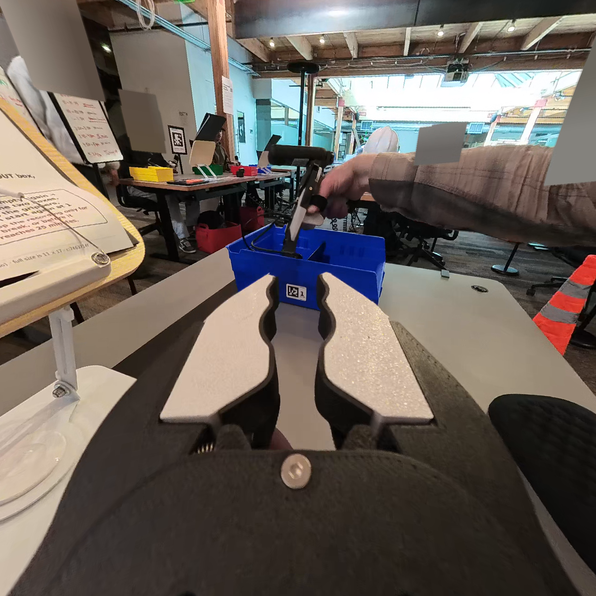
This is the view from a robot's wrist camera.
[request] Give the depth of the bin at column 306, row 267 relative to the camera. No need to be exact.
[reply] The camera is 44 centimetres from the bin at column 306, row 267.
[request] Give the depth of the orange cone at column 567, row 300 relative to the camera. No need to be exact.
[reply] The camera is 105 centimetres from the orange cone at column 567, row 300.
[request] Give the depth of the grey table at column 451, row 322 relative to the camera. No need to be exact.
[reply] The camera is 47 centimetres from the grey table at column 451, row 322.
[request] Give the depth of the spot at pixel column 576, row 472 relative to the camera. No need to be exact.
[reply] The camera is 23 centimetres from the spot at pixel column 576, row 472.
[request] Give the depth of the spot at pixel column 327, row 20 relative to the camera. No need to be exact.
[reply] The camera is 322 centimetres from the spot at pixel column 327, row 20.
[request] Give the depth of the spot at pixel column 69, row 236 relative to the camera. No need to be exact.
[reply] The camera is 21 centimetres from the spot at pixel column 69, row 236.
